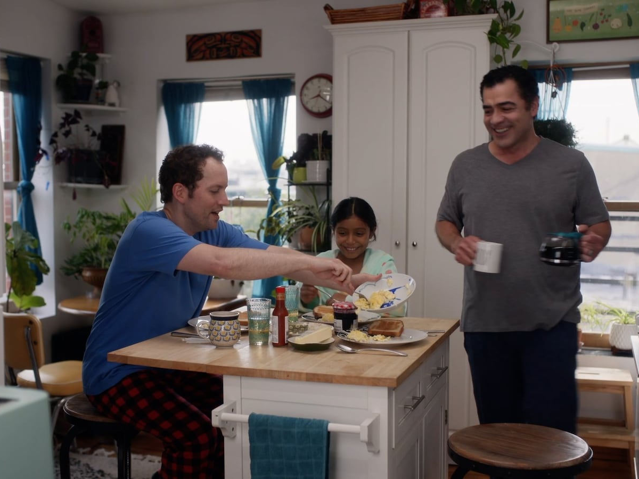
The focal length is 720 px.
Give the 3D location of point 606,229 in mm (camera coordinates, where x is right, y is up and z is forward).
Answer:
(933, 34, 2359)

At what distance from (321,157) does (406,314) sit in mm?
1489

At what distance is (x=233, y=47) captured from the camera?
4743 millimetres

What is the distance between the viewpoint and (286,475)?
1.92 meters

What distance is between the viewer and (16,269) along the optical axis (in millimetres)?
4038

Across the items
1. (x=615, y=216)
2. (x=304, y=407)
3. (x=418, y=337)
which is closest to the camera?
(x=304, y=407)

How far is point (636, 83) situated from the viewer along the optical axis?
4.04 metres

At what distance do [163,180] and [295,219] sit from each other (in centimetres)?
183

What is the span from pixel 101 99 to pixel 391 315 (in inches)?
114

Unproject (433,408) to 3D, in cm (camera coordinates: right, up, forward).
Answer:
(40, -59, 251)

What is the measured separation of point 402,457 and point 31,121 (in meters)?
3.42

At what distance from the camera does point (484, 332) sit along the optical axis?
7.83ft

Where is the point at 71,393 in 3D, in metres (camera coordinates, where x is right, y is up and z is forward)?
(-1.18, -0.73, 3.40)

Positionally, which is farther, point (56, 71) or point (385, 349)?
point (56, 71)

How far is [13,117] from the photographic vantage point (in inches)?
178

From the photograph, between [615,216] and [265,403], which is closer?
[265,403]

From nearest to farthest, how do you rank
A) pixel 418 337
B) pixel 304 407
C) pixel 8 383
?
1. pixel 304 407
2. pixel 418 337
3. pixel 8 383

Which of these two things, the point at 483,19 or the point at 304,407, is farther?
the point at 483,19

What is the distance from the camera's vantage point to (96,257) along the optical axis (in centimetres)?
456

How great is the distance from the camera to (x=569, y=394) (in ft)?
7.65

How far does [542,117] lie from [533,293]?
2.12 metres

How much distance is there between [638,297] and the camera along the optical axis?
4181 mm

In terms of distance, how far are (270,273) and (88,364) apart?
0.68m
